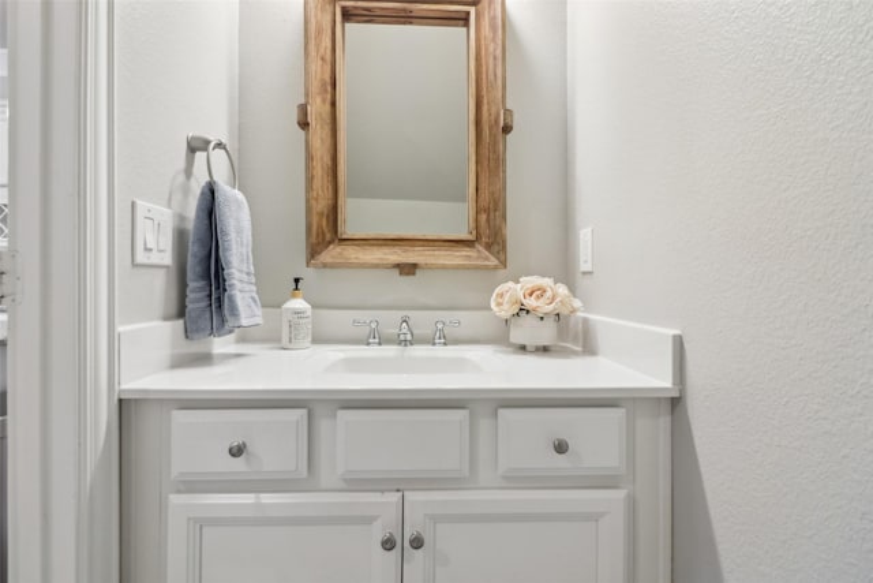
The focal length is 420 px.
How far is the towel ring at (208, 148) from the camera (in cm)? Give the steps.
Opposite edges: (197, 134), (237, 189)
Physical size ≈ 15.4 cm
Size in pixels = √((237 − 197)² + (189 − 134)²) = 68 px
Distance from the camera = focal length × physical size ÷ size in pixels = 420 × 15.4 ÷ 68 = 95.1 cm
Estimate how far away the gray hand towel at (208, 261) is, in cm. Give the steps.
Opposite edges: (205, 182), (225, 334)
Physical size ≈ 33.6 cm
Size in pixels = √((225 − 205)² + (334 − 182)²) = 153 px
Distance from the camera = focal length × physical size ÷ size in pixels = 420 × 33.6 ÷ 153 = 92.2 cm
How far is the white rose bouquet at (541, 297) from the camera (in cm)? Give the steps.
Opposite edges: (489, 305), (579, 299)
Physical size ≈ 22.7 cm
Size in pixels = √((579 − 489)² + (305 − 299)²) = 90 px
Distance from the camera = focal length × physical size ÷ size in pixels = 420 × 22.7 ÷ 90 = 105.9 cm
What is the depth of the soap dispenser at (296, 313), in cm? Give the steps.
Opposite edges: (296, 276), (296, 349)
Physical size ≈ 19.2 cm
Size in pixels = 349 − 276 = 73 px
Distance from the camera = focal length × physical size ÷ size in pixels = 420 × 19.2 ÷ 73 = 110.5 cm
